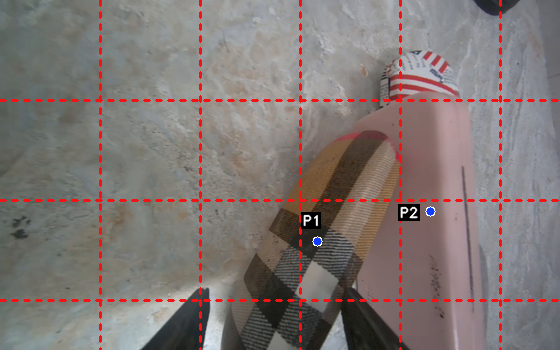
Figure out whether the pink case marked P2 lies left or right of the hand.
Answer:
right
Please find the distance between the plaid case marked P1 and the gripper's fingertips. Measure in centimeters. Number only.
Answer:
3.3
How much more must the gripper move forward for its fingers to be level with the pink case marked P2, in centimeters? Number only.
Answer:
2.8
